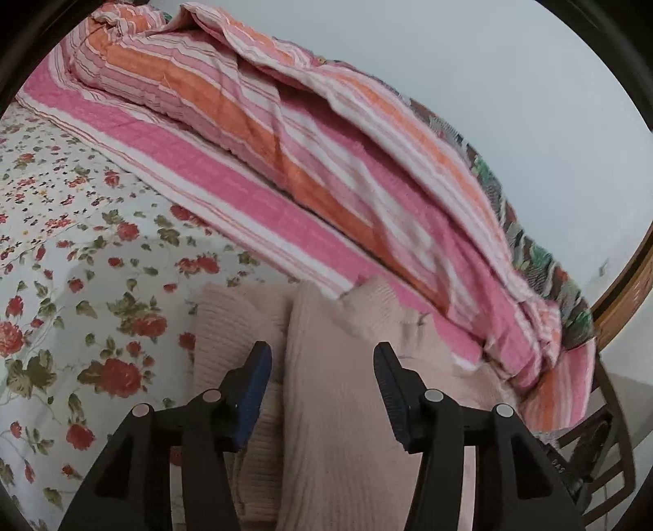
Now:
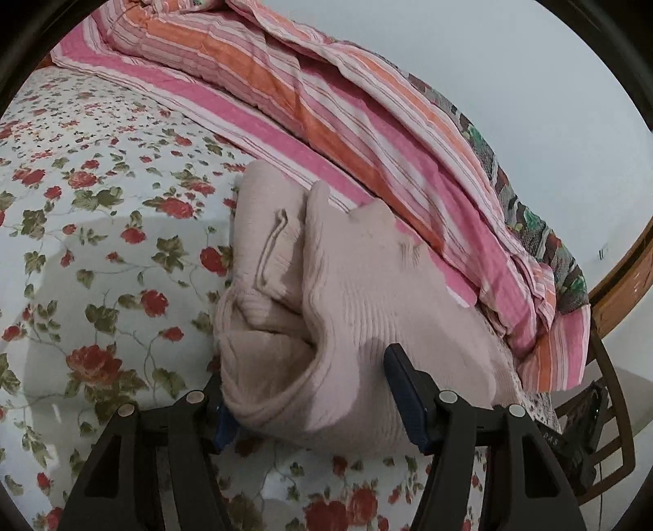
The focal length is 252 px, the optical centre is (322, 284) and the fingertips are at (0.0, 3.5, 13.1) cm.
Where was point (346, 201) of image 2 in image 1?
[340, 280]
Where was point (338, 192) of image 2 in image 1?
[329, 269]
